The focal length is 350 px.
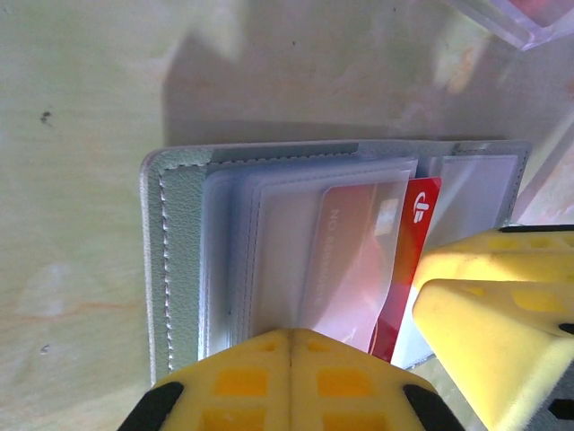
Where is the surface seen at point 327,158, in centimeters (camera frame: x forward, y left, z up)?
(9.0, -1.0, 1.4)

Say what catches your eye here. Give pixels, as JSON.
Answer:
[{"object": "clear box", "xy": [520, 18]}]

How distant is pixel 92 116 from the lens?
0.204ft

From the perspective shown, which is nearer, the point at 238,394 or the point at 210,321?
the point at 238,394

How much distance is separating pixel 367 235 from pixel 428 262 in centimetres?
4.0

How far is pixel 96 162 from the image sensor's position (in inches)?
2.56

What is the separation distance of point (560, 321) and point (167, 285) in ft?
0.295

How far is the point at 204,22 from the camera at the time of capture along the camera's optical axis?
67mm

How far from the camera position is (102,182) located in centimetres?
6.7

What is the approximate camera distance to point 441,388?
0.702 ft

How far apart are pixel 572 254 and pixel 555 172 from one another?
0.109m

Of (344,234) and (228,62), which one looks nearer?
(228,62)

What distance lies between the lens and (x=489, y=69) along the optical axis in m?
0.124

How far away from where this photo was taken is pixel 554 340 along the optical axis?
7.6 cm

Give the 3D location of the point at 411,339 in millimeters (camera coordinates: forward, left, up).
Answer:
(152, -54, -54)

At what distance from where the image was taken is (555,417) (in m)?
0.081
